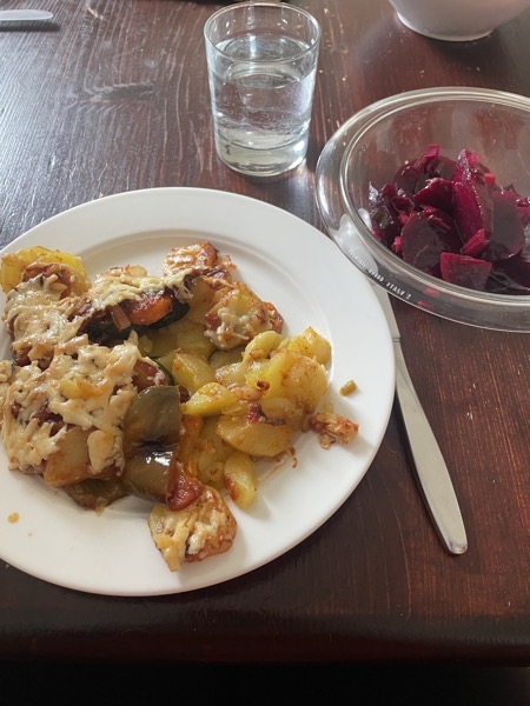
sensor-to-butter knife at (425, 448) distance - 0.548 metres
sensor-to-sliced red beet at (471, 197) distance - 0.619 metres
sensor-to-spot at pixel (485, 504) distance - 0.534 metres
sensor-to-spot at pixel (53, 432) distance - 0.512 metres
sensor-to-spot at pixel (211, 239) distance - 0.634 metres
